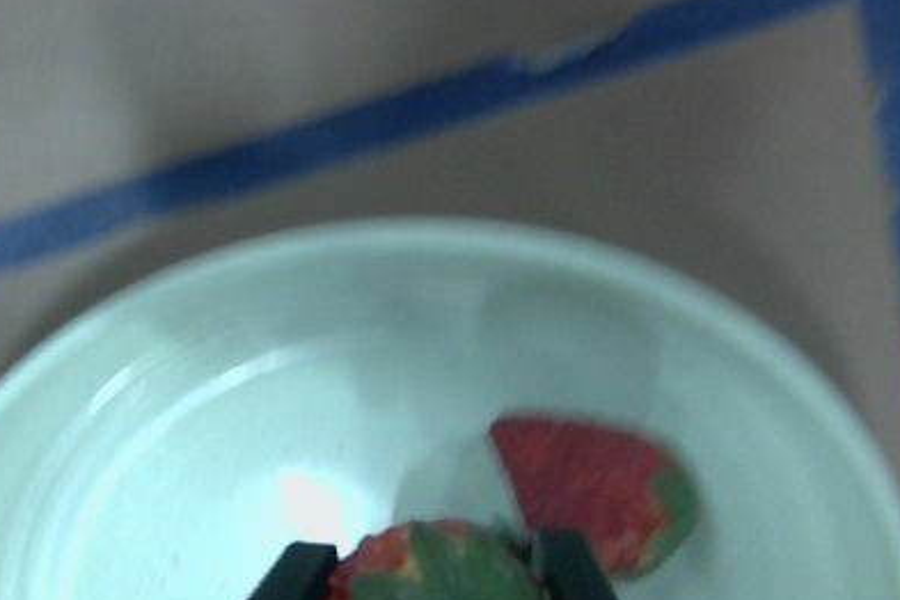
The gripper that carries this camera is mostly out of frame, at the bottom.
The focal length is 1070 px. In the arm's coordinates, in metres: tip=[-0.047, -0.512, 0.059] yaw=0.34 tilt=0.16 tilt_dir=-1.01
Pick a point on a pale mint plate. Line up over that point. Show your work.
Pale mint plate: pixel (305, 383)
Spot straight below the gripper: (430, 594)
Error right in the image ≈ -0.019 m
Error up in the image ≈ 0.011 m
Image right, in the arm's axes = (cos(yaw), sin(yaw)) = (cos(0.34), sin(0.34)) = (0.943, 0.333)
Image up, in the arm's axes = (-sin(yaw), cos(yaw)) = (-0.333, 0.943)
Move = error right × image right + error up × image up = -0.019 × (0.943, 0.333) + 0.011 × (-0.333, 0.943) = (-0.022, 0.004) m
New position = tip + move = (-0.047, -0.512) + (-0.022, 0.004) = (-0.069, -0.508) m
Length of the move = √((-0.022)² + 0.004²) = 0.022 m
Lined up already (within 0.02 m)? 0.022 ≥ 0.02, so no
